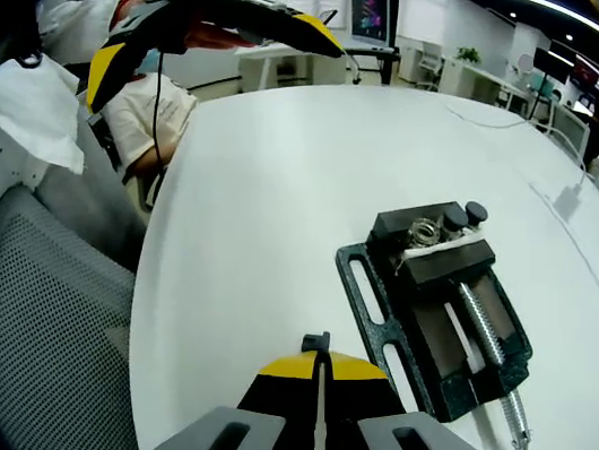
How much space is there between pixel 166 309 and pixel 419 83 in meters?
4.706

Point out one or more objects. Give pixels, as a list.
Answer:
- grey mesh chair (23, 325)

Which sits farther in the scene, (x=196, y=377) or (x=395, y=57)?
(x=395, y=57)

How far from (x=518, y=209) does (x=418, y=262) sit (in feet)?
0.822

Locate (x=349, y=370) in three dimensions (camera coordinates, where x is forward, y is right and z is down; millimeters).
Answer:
(84, 20, 59)

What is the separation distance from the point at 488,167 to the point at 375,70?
4.696 meters

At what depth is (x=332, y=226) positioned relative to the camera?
0.214 meters

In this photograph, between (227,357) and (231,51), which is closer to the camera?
(227,357)

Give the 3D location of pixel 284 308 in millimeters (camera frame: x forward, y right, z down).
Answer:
(164, -11, 59)

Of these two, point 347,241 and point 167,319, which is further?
point 347,241

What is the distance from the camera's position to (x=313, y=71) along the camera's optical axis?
239.3cm

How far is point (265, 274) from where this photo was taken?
18.3 centimetres

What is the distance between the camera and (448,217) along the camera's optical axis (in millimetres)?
132

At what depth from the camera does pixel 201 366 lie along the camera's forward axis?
0.133m

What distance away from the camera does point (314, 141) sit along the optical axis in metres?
0.322

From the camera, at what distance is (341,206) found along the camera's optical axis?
231mm

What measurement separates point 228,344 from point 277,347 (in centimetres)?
3.4

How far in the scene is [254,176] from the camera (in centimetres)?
27.0
